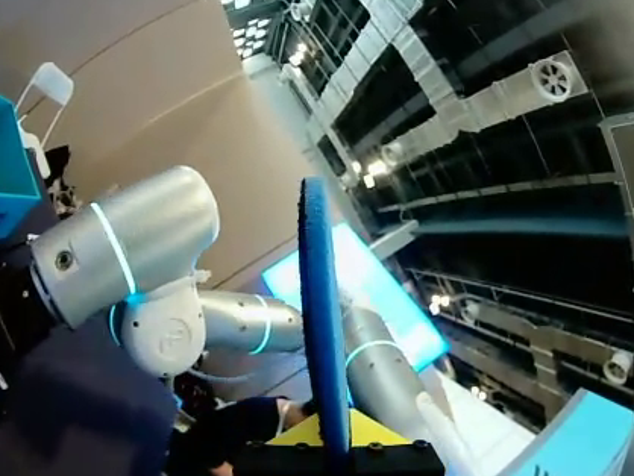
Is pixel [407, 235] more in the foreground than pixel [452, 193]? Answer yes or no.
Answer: No.
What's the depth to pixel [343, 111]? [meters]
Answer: 8.17 meters.
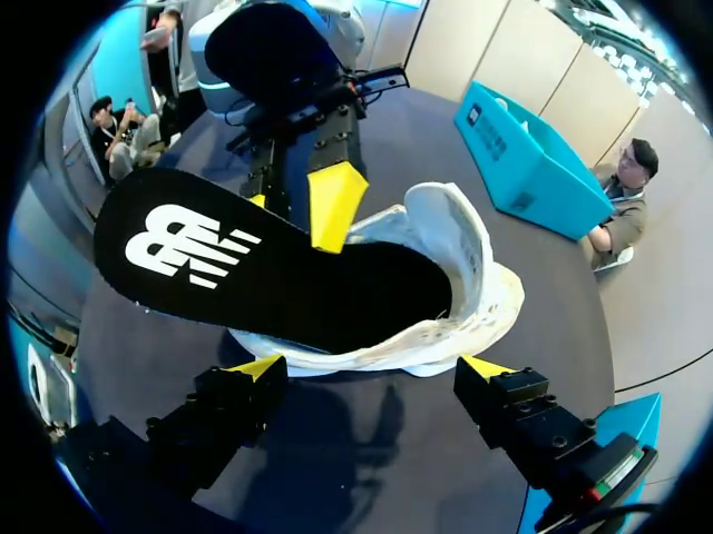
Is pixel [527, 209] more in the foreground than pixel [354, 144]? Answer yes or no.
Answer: No.
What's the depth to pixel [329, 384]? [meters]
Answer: 0.19 meters.
